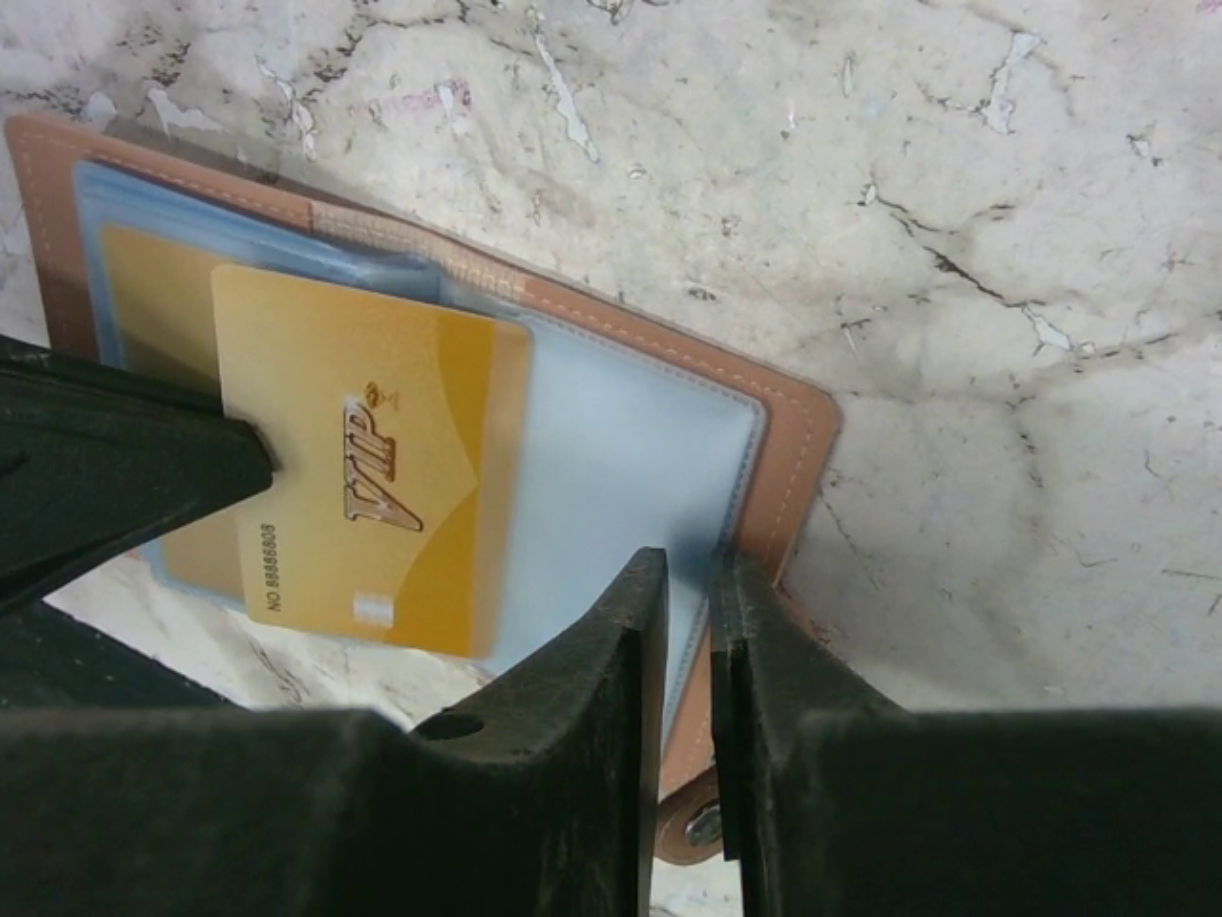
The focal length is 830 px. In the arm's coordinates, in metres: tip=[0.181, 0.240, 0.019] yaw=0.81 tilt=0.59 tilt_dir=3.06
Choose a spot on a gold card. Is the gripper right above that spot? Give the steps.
Gold card: pixel (371, 381)
Spot straight below the gripper: (710, 543)
Gap right in the picture ~ -0.060 m
Gap up in the picture ~ 0.030 m
Picture right, in the arm's axes = (cos(yaw), sin(yaw)) = (cos(0.81), sin(0.81)) = (0.689, 0.724)
Picture up, in the arm's axes = (-sin(yaw), cos(yaw)) = (-0.724, 0.689)
Move = gap right * picture right + gap up * picture up = -0.060 * (0.689, 0.724) + 0.030 * (-0.724, 0.689) = (-0.063, -0.023) m
Goal = tip + move = (0.181, 0.240) + (-0.063, -0.023) = (0.118, 0.217) m
Distance to move = sqrt((-0.063)**2 + (-0.023)**2) = 0.067 m
Lined up (within 0.02 m)? 0.067 >= 0.02, so no
